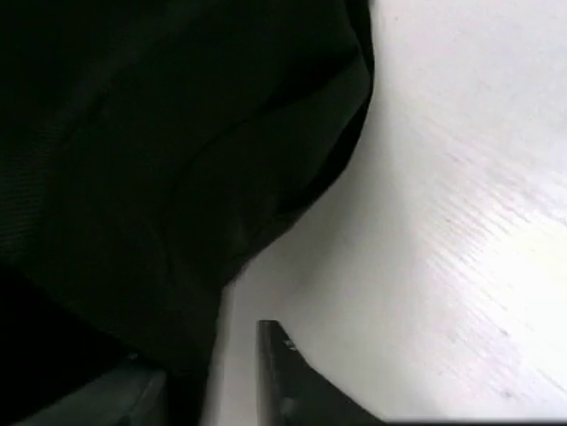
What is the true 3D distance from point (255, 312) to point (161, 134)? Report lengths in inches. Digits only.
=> 8.2
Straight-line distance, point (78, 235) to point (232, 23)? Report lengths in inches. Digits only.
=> 3.8
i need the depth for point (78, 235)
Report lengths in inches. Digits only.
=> 4.5
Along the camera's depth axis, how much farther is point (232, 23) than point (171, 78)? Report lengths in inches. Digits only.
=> 1.1
